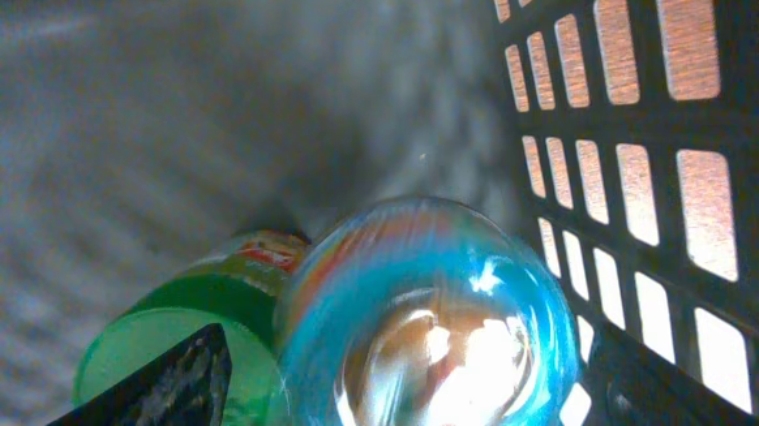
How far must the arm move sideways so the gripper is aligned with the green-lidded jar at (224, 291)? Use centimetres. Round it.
left: 6
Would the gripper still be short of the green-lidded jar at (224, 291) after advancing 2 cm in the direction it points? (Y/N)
Y
